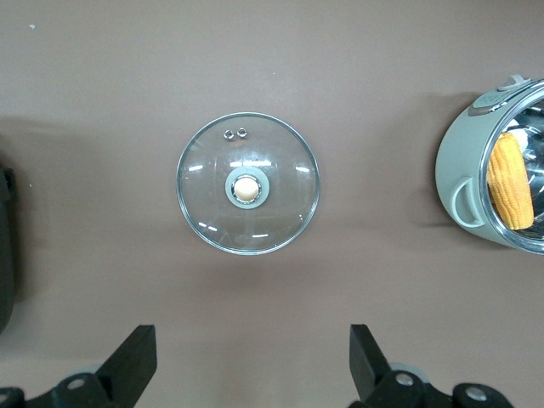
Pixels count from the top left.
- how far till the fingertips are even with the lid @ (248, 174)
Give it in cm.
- about 38.3 centimeters
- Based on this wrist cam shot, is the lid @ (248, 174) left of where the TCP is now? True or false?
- true
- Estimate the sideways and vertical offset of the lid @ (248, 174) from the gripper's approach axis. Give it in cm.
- left 3.3 centimeters, up 8.3 centimeters
